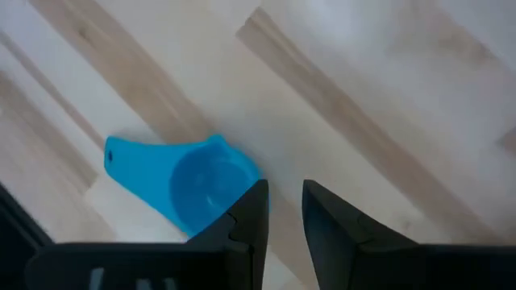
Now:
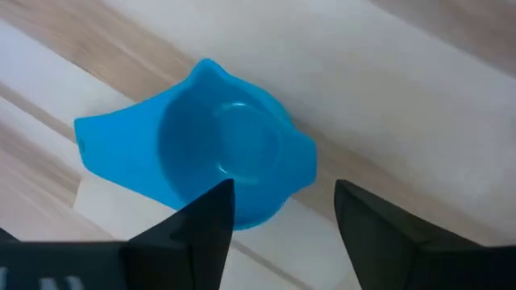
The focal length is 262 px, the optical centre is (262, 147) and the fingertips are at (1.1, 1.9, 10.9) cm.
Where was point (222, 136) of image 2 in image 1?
[215, 178]
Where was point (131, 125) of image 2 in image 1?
[157, 159]
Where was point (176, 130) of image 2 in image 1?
[186, 169]
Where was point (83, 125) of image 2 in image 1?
[116, 143]
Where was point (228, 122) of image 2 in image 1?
[222, 170]
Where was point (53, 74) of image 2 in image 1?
[103, 100]
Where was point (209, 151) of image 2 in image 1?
[203, 186]
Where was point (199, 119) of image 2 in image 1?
[203, 165]
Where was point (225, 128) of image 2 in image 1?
[218, 174]
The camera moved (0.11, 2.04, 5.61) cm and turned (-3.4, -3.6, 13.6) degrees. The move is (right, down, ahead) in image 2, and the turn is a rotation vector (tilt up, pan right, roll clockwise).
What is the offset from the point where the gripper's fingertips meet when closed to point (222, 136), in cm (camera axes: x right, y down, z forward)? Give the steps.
In image 1: (215, 178)
Lens distortion: small
With the camera's turn undone = (215, 178) rotated by (3.4, 3.6, -13.6) degrees = (239, 170)
Shift in y = 170 - 136 = 34 px
Pixels from centre = 170 - 147 = 23 px
Depth = (focal length * move down - pixels from centre * move ahead) / shift = (262 * 2.04 - 23 * 5.61) / 34 = (534.48 - 129.03) / 34 = 405.45 / 34 = 11.9 cm
Right of the camera = (x - centre x) * depth / focal length = (222 - 262) * 11.9 / 262 = -1.8 cm
Down from the camera = (y - centre y) * depth / focal length = (136 - 147) * 11.9 / 262 = -0.5 cm
Offset = (right, down, depth) - fingertips = (-1.8, -0.5, 11.9) - (1.1, 1.9, 10.9) = (-2.9, -2.4, 1.0) cm
Would closing now pinch that exact spot? no
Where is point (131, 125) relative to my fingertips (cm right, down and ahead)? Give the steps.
In image 1: (157, 159)
Lens distortion: small
With the camera's turn undone = (157, 159) rotated by (3.4, 3.6, -13.6) degrees = (180, 165)
Shift in x = 180 - 131 = 49 px
Pixels from centre = 180 - 262 = -82 px
Depth = (focal length * move right - pixels from centre * move ahead) / shift = (262 * 0.11 - (-82) * 5.61) / 49 = (28.82 - (-460.02)) / 49 = 488.84 / 49 = 10.0 cm
Right of the camera = (x - centre x) * depth / focal length = (131 - 262) * 10.0 / 262 = -5.0 cm
Down from the camera = (y - centre y) * depth / focal length = (125 - 147) * 10.0 / 262 = -0.8 cm
Offset = (right, down, depth) - fingertips = (-5.0, -0.8, 10.0) - (1.1, 1.9, 10.9) = (-6.1, -2.7, -0.9) cm
Would closing now pinch that exact spot? no
